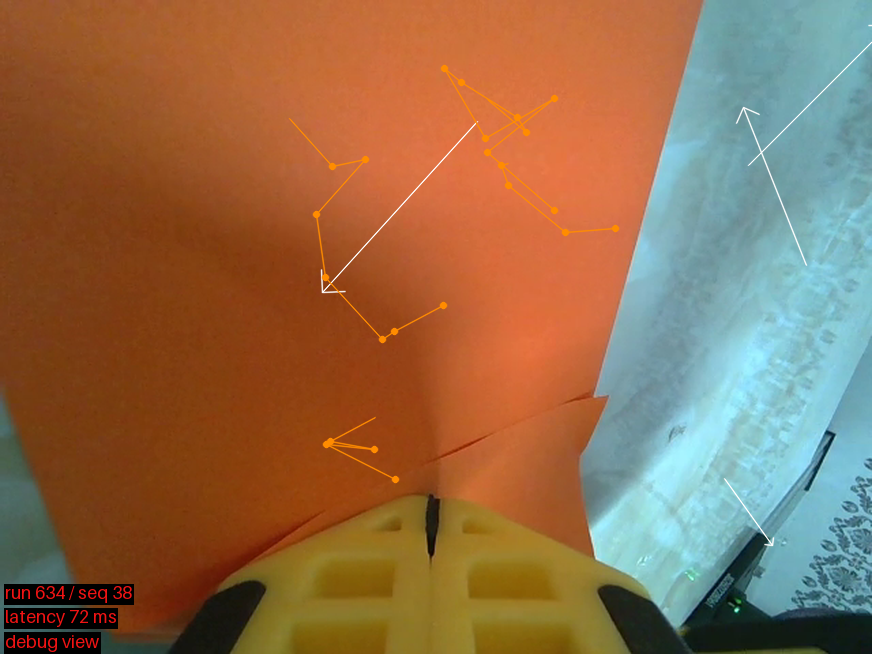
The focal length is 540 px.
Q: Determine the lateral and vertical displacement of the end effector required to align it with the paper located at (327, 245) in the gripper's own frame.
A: Left: 1.3 cm and up: 5.2 cm
